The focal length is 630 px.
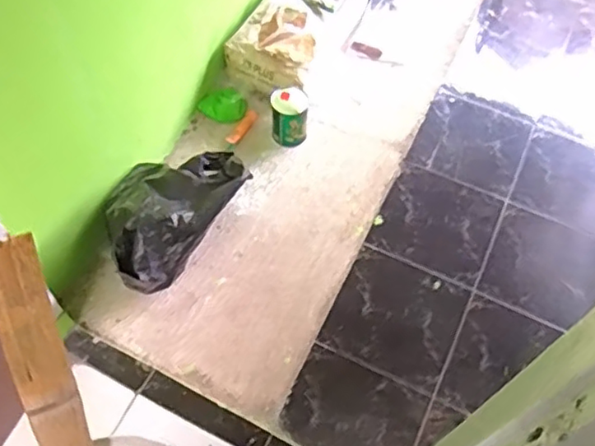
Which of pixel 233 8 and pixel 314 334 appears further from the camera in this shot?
pixel 233 8

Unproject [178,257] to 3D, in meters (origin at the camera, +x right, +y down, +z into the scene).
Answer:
(-0.263, 0.076, 1.396)

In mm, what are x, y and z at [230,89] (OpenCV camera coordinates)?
(-201, -402, 1909)

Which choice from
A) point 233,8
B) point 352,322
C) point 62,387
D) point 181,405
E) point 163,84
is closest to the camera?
point 62,387

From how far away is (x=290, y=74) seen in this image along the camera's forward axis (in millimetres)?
1780

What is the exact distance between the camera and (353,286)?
5.310 feet

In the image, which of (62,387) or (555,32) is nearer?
(62,387)

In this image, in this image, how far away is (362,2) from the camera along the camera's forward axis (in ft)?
6.80

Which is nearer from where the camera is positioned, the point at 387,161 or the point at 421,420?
the point at 421,420

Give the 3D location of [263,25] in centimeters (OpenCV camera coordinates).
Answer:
(-9.8, -56.9, 183.7)

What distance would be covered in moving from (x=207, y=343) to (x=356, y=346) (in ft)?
1.18

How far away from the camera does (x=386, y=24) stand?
2.12 metres

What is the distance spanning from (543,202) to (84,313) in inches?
50.29

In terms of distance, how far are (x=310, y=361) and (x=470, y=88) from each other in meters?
1.07

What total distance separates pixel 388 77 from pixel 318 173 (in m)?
0.45

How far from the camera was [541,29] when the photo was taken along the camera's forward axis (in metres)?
2.23

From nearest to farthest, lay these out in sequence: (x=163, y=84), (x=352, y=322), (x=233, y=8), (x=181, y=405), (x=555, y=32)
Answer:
1. (x=181, y=405)
2. (x=352, y=322)
3. (x=163, y=84)
4. (x=233, y=8)
5. (x=555, y=32)

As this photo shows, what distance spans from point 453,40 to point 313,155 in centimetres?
68.6

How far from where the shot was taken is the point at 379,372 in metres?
1.50

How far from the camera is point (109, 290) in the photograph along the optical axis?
5.172 feet

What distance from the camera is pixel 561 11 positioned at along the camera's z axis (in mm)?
2260

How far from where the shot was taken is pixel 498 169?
1867mm

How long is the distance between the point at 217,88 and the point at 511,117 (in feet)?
2.98
